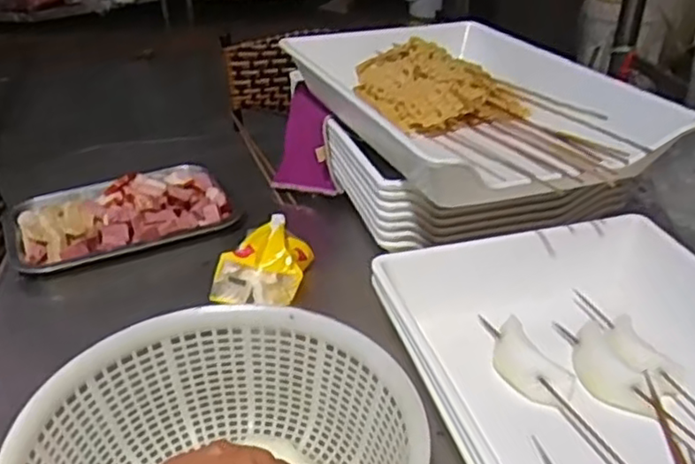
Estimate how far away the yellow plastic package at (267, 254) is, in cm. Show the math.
Endpoints: (218, 259), (313, 259)
Physical size ~ 9.5 cm
Size in the image = 313 - 218 = 95 px
Focal length ~ 670 px
Depth = focal length * physical size / size in the image = 670 * 9.5 / 95 = 67.0 cm
